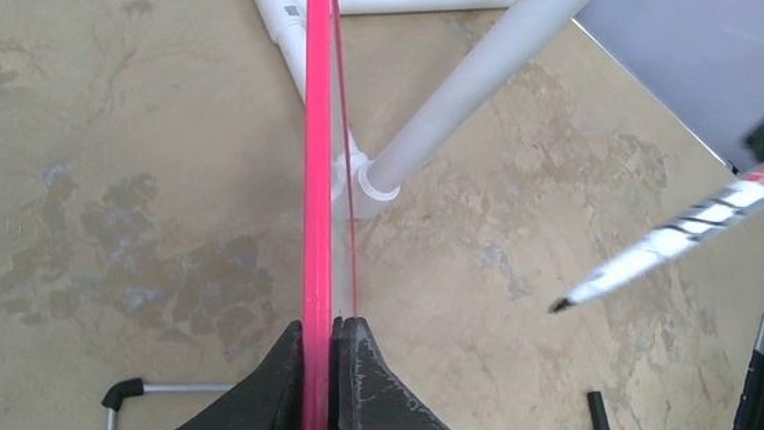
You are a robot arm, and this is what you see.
Looking at the gripper, is the marker at (761, 185) off to its left or its right?
right
How much approach distance remains between the fingertips and the marker at (761, 185)? Answer in centimeters. Number only.
3.9
